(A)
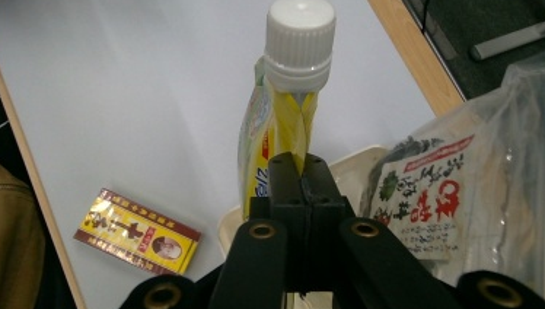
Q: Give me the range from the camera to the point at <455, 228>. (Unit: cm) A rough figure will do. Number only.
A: 21
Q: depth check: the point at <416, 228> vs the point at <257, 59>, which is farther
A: point at <257, 59>
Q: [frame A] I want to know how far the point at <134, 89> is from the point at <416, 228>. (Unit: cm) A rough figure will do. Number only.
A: 35
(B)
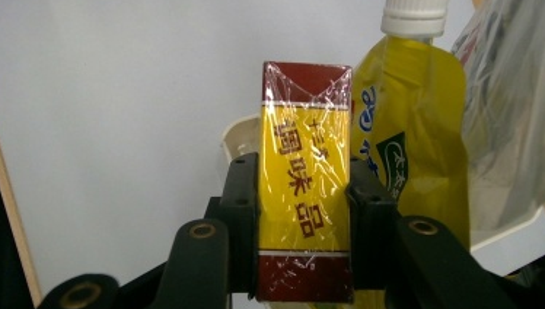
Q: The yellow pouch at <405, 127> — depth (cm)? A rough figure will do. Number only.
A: 12
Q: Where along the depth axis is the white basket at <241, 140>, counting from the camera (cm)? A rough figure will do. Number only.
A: 26
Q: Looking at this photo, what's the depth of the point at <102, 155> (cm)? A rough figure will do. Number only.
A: 26
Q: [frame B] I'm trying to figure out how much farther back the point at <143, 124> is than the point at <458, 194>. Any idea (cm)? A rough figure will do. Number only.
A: 19
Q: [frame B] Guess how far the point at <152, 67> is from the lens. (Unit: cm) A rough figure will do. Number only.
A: 28
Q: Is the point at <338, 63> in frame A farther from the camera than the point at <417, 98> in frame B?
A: yes
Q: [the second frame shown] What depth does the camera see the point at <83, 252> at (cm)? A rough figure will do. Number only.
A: 25
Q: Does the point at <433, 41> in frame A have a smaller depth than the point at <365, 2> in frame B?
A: no
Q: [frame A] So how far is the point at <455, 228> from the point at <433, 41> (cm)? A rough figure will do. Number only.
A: 141
